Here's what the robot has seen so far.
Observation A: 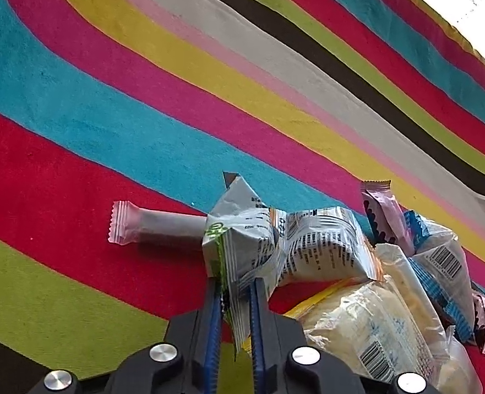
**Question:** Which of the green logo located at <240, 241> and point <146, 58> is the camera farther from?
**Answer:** point <146, 58>

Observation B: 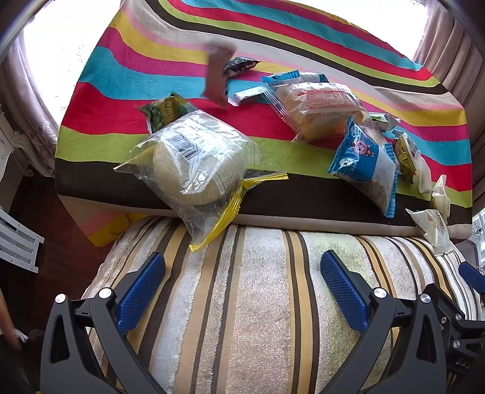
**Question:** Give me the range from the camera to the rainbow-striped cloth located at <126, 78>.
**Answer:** 194 mm

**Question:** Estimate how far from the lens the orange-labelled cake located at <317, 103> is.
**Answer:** 151 mm

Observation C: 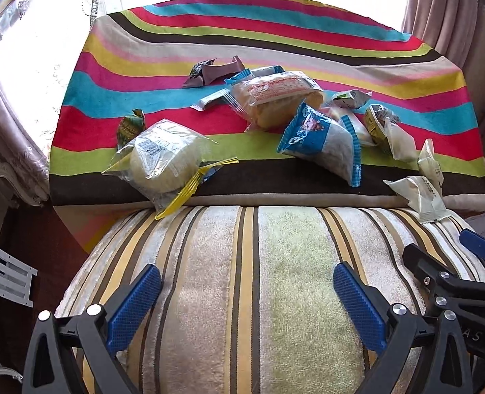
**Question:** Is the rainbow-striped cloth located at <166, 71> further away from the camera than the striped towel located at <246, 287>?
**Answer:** yes

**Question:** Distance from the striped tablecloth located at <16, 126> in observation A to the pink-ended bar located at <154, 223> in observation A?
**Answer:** 108 mm

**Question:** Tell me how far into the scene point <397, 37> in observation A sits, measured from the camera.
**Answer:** 443 mm

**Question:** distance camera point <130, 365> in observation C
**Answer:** 62 mm

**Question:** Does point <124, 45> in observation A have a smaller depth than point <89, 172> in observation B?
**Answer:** no

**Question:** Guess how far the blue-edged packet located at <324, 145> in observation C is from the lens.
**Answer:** 180 mm

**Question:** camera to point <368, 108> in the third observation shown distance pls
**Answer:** 209 mm

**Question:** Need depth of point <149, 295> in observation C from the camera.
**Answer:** 91 mm

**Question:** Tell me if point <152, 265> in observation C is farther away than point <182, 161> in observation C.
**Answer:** no

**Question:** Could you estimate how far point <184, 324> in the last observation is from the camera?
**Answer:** 87 mm

